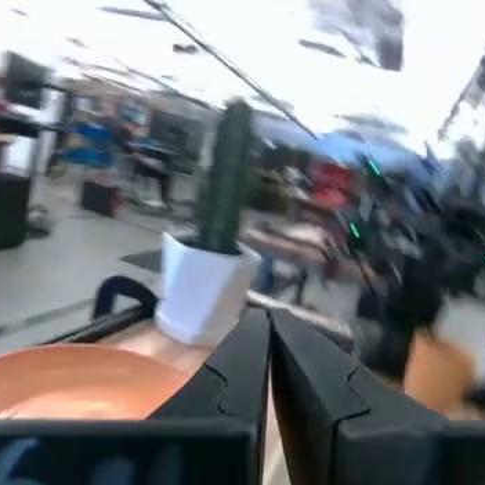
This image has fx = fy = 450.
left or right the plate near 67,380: left
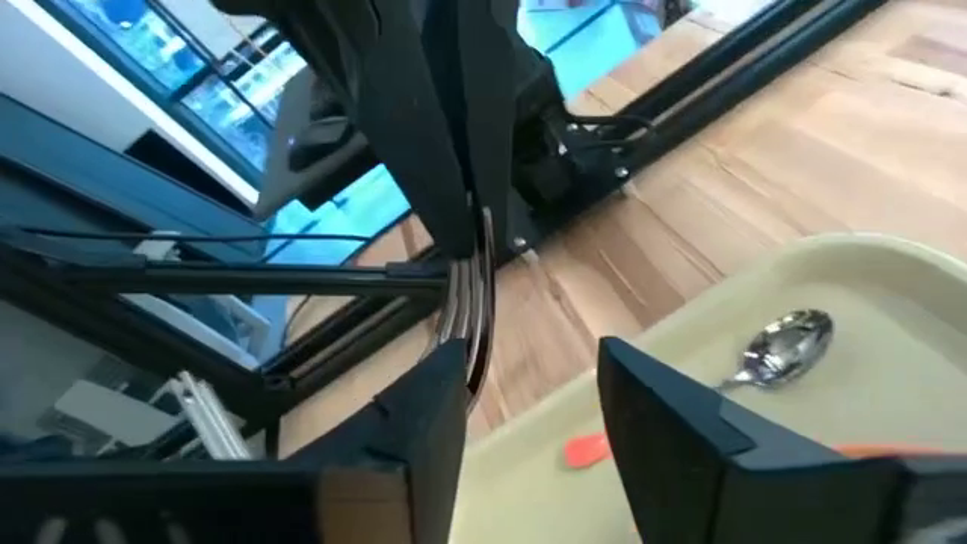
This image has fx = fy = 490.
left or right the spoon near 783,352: right
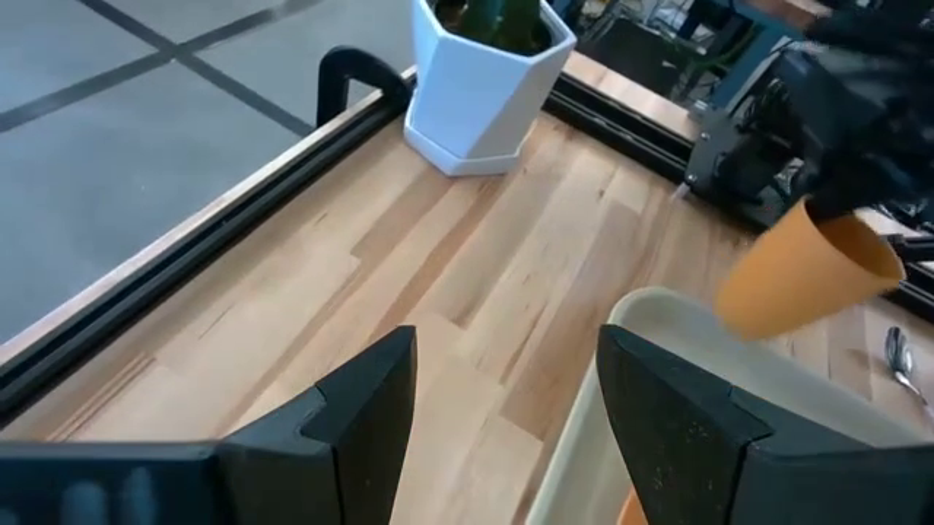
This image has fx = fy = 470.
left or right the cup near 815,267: right
